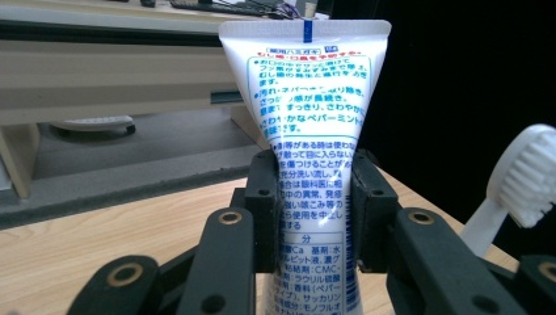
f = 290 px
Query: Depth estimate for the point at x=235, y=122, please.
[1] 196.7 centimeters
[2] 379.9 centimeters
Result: [1]
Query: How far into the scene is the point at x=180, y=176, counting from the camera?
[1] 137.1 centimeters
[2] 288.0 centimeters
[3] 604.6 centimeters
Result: [1]
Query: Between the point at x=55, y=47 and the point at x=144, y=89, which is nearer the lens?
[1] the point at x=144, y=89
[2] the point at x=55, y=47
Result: [2]
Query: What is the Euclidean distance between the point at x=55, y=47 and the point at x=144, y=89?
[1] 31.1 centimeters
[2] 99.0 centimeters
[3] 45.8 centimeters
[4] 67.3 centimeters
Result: [1]
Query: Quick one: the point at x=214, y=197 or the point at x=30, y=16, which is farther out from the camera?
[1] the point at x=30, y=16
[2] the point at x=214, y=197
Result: [1]
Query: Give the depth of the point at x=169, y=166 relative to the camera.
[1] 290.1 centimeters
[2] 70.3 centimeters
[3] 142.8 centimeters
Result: [3]
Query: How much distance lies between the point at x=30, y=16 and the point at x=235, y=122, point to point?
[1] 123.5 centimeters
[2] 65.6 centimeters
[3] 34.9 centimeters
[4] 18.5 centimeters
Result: [1]
